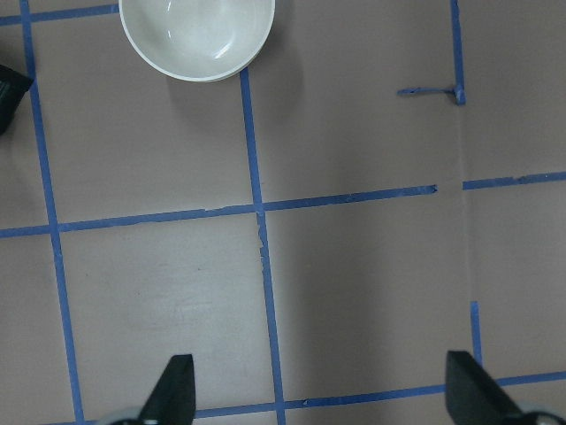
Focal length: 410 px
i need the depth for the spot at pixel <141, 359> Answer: 48.5 cm.
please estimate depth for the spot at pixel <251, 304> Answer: 48.2 cm.
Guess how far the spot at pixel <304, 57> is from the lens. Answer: 46.3 cm.
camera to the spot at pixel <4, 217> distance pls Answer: 47.3 cm.
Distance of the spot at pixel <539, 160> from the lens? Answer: 47.1 cm.
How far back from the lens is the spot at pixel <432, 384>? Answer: 49.0 cm.
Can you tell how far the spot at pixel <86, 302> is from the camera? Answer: 48.0 cm.
